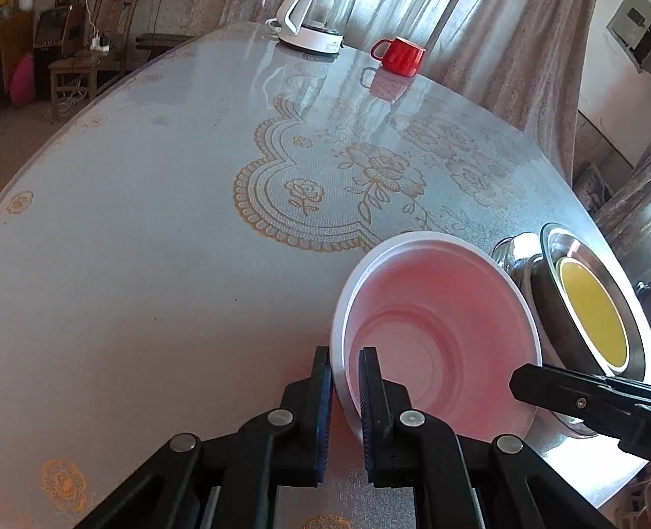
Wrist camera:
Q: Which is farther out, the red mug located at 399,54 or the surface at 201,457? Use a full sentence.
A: In this photo, of the red mug located at 399,54 and the surface at 201,457, the more distant one is the red mug located at 399,54.
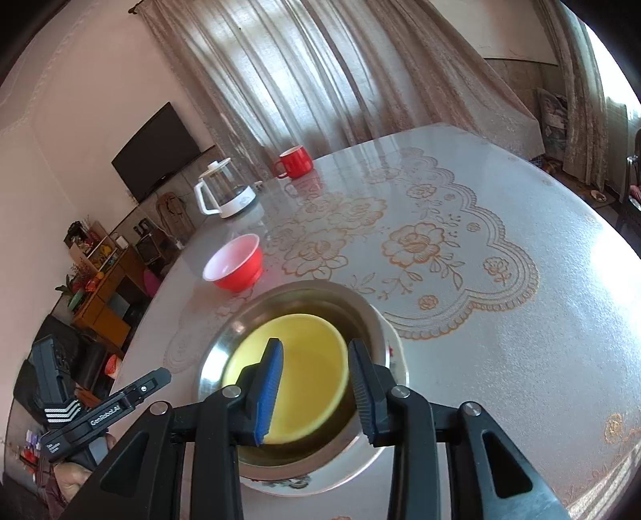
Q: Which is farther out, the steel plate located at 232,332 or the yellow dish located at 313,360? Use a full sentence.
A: In this photo, of the steel plate located at 232,332 and the yellow dish located at 313,360, the more distant one is the steel plate.
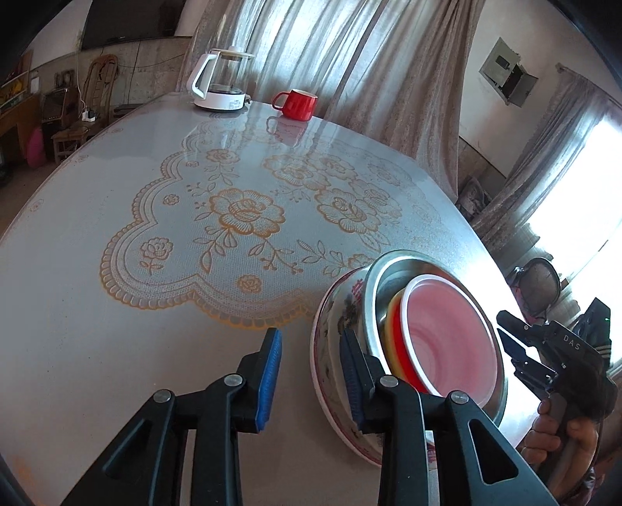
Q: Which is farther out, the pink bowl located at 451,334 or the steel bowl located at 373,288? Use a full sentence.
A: In this photo, of the pink bowl located at 451,334 and the steel bowl located at 373,288, the more distant one is the pink bowl.
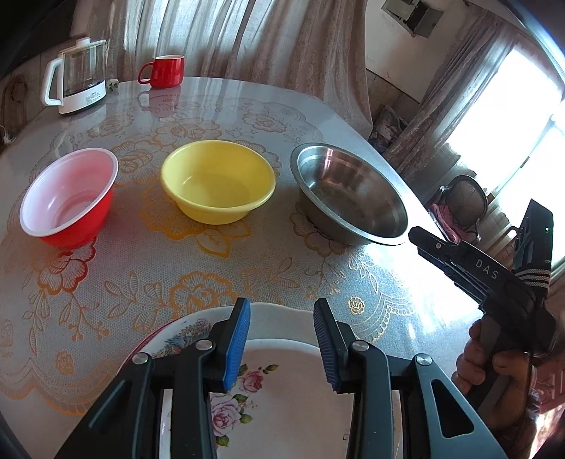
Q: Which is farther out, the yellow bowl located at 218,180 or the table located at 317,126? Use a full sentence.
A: In this photo, of the yellow bowl located at 218,180 and the table located at 317,126, the more distant one is the table.
